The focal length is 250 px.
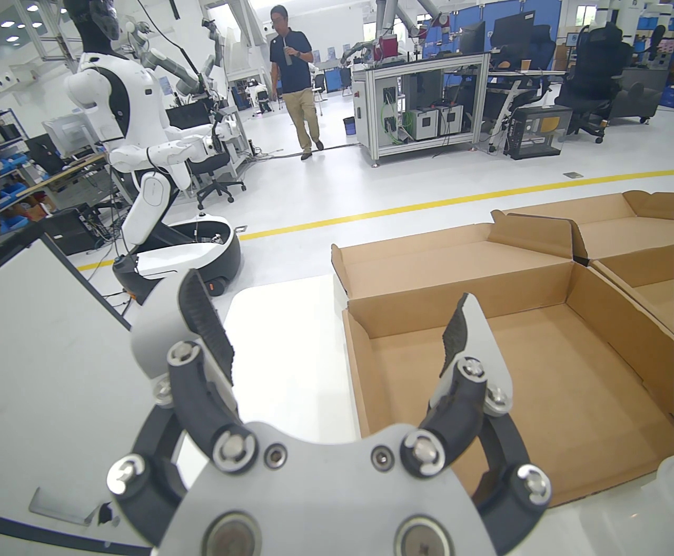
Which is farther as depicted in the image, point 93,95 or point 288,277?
point 288,277

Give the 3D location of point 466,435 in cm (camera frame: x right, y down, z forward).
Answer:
(3.6, 4.0, 6.3)

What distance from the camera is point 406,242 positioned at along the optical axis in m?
0.55

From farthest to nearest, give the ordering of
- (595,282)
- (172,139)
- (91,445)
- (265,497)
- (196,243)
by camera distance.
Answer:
1. (196,243)
2. (172,139)
3. (91,445)
4. (595,282)
5. (265,497)

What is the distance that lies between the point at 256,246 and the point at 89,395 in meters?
1.63

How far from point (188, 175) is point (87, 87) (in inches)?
21.38

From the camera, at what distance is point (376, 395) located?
0.26 metres

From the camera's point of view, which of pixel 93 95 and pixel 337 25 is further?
pixel 337 25

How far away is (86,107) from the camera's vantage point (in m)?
0.93

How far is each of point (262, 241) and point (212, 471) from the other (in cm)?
203.2

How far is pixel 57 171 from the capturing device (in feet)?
8.70

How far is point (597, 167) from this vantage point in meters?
2.00

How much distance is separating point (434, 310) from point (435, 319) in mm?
15

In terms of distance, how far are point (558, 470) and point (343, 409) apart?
0.704ft

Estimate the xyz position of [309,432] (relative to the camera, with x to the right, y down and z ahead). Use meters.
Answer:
(-0.021, 0.174, 0.287)

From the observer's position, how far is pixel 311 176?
9.525ft

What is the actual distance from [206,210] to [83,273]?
4.088 feet

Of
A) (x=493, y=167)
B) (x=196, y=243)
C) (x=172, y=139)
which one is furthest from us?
(x=493, y=167)

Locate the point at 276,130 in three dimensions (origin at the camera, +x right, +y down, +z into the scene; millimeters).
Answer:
(-1049, -3036, 4995)

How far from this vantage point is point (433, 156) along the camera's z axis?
269.5 cm

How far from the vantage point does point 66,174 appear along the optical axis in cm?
249.7

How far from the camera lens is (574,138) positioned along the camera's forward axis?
8.325 ft

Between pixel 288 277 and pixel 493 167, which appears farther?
pixel 493 167
